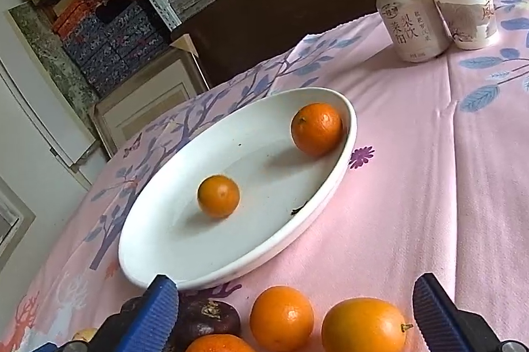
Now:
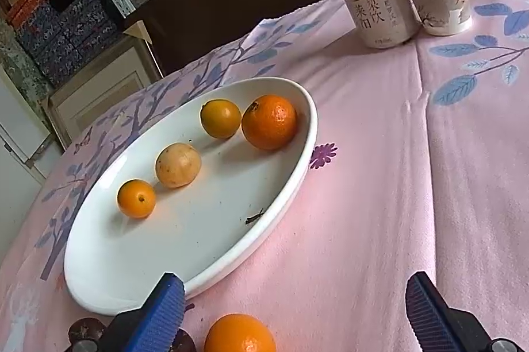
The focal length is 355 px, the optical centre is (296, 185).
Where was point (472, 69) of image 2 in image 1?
[496, 79]
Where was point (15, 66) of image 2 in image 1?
[61, 74]
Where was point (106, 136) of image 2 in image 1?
[156, 141]
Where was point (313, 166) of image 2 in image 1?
[352, 166]
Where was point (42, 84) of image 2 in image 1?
[88, 93]
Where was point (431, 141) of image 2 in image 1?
[457, 143]
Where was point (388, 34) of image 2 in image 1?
[421, 49]
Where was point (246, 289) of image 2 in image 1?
[290, 269]
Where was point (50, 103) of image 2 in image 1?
[97, 111]
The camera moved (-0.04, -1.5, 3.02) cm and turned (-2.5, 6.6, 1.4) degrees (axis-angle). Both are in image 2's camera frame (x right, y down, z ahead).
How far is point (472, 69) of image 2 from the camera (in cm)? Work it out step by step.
Same point in image 1: (496, 79)
Lens distortion: too large to triangulate
Depth ~ 24.6 cm
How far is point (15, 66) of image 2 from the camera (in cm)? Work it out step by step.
Same point in image 1: (61, 74)
Lens distortion: too large to triangulate
Depth ~ 116.2 cm
